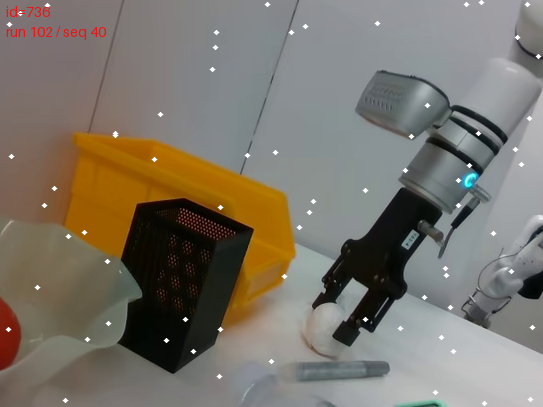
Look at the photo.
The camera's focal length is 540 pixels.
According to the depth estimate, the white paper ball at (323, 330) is 20.0 inches from the camera.
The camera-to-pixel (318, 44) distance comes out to 34.4 inches.
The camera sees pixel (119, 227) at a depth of 20.6 inches.
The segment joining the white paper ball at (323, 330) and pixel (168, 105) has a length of 13.4 inches.
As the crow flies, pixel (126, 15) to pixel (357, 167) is 17.8 inches.
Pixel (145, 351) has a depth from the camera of 16.1 inches.
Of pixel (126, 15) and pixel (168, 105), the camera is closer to pixel (126, 15).
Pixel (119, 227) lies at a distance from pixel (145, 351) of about 6.0 inches.
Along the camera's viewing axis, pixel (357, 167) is 34.5 inches out.
